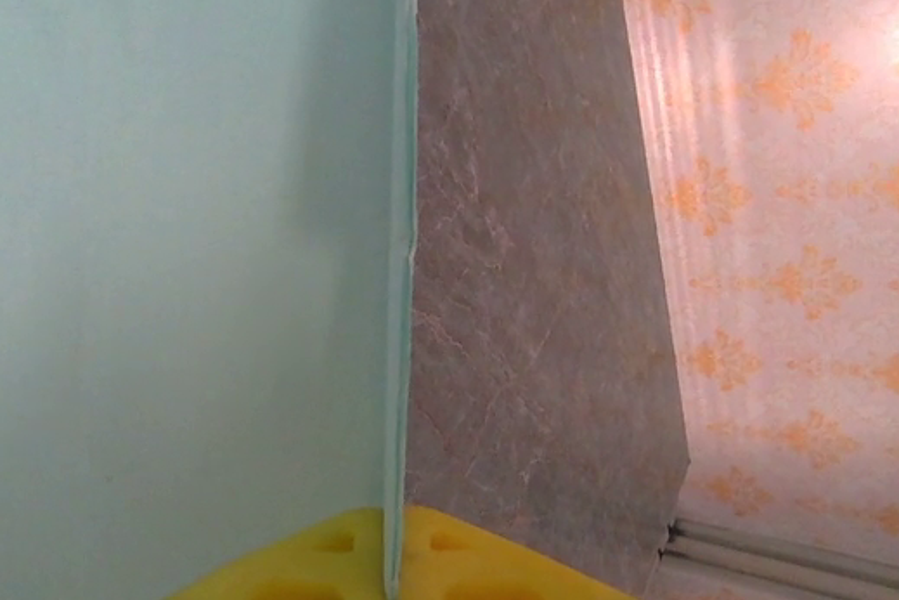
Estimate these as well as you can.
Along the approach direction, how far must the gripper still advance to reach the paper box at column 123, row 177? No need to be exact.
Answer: 7 centimetres
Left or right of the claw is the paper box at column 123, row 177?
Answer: left
